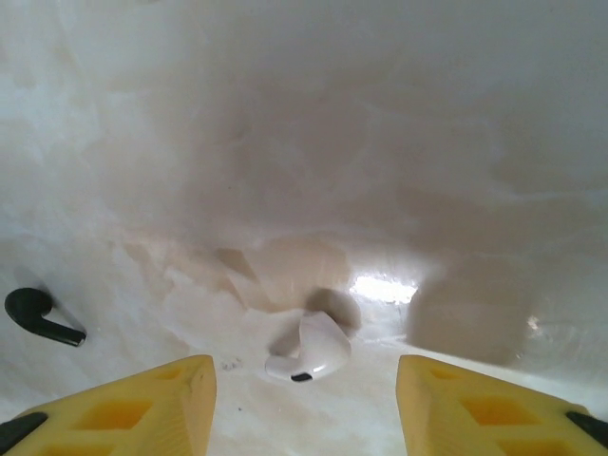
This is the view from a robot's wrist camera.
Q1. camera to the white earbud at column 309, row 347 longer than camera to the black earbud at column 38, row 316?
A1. nope

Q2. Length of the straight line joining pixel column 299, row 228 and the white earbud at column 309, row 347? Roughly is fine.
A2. 0.03 meters

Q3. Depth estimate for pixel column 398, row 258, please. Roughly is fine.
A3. 0.09 meters

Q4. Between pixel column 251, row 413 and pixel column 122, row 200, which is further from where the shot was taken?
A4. pixel column 251, row 413

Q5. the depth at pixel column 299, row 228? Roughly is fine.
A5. 0.10 meters

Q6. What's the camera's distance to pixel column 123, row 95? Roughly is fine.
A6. 0.10 meters

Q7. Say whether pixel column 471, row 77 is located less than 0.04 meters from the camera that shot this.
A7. nope

